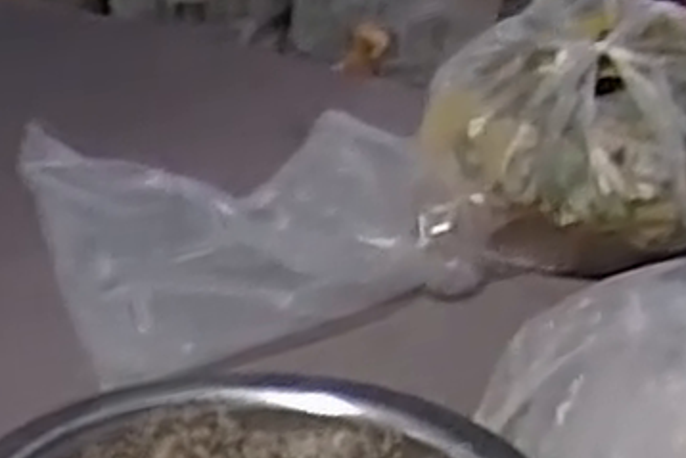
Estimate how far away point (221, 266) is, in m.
1.024
